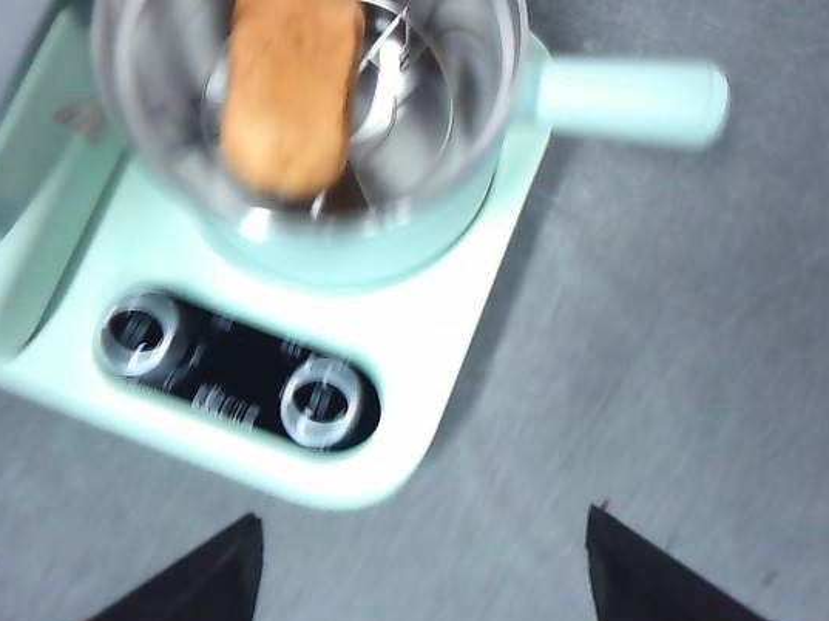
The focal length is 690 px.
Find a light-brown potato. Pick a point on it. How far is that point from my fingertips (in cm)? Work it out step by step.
Where the fingertips would meet: at (428, 535), depth ≈ 12.3 cm
Light-brown potato: at (292, 47), depth ≈ 25.7 cm
Ahead = object depth − fingertip depth = 25.7 − 12.3 = 13.4 cm
Right of the fingertips ≈ -4.9 cm
Down from the fingertips ≈ -14.8 cm
Straight-line distance = √(ahead² + right² + down²) = √(13.4² + (-4.9)² + (-14.8)²) = 20.6 cm
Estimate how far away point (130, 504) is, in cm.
36.2
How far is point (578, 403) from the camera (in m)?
0.376
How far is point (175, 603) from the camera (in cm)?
9.0
